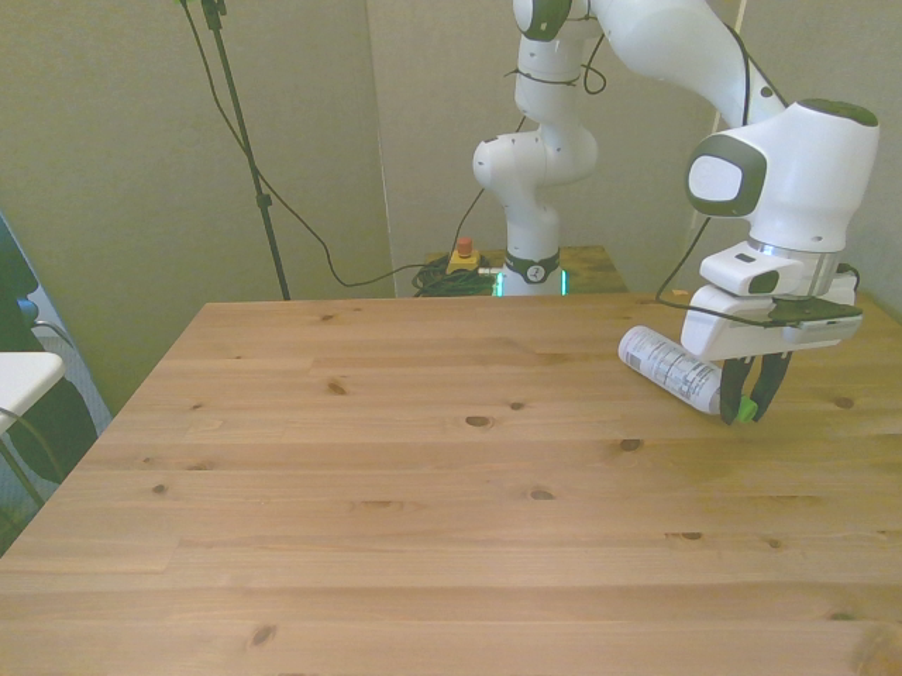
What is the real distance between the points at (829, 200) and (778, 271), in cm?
7.4
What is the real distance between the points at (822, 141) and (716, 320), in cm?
18.2
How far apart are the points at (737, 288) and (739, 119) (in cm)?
27.5
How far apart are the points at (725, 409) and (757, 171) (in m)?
0.27
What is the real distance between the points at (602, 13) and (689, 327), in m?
0.41
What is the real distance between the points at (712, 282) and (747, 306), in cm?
4.2
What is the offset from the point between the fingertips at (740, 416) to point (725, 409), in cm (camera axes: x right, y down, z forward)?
-2.3, -0.9, -0.8
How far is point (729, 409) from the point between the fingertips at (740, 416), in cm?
2.9
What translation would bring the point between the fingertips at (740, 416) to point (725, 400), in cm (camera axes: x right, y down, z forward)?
-2.4, -2.0, -1.2
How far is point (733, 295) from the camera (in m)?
0.55
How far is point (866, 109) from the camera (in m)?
0.49
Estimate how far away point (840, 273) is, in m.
0.60
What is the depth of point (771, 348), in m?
0.60
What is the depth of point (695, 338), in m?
0.57
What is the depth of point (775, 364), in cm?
61.7
